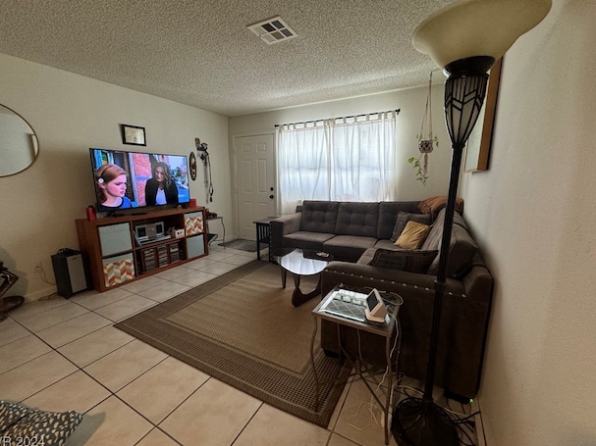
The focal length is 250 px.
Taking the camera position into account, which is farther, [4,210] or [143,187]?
[143,187]

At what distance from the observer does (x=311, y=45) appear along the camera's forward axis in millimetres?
2167

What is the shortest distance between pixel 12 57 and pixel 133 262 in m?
2.20

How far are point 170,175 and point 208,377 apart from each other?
274 centimetres

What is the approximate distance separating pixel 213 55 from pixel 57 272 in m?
2.66

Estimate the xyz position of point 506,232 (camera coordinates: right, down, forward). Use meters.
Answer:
(0.96, 0.04, 1.16)

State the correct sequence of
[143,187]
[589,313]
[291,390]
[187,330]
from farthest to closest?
[143,187] > [187,330] > [291,390] > [589,313]

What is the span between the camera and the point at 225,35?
1.99 metres

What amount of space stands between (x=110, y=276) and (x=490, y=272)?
341 centimetres

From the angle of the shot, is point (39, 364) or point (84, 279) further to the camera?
point (84, 279)

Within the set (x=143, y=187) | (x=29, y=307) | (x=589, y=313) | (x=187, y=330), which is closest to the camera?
(x=589, y=313)

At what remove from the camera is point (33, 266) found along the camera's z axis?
2.56m

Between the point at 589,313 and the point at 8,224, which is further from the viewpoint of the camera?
the point at 8,224

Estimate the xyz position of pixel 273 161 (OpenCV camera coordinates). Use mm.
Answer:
(-436, -1108, 4456)

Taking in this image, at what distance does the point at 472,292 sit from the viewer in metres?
1.23

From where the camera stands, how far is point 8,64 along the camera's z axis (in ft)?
7.40

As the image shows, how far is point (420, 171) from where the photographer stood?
11.2 ft

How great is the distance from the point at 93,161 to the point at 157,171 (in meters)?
0.69

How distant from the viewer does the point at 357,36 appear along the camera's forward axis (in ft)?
6.67

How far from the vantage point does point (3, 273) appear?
2251 millimetres

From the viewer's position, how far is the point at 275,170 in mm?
4423

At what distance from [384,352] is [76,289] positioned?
3.04 metres

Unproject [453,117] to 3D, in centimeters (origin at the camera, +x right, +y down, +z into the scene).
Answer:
(59, -41, 95)
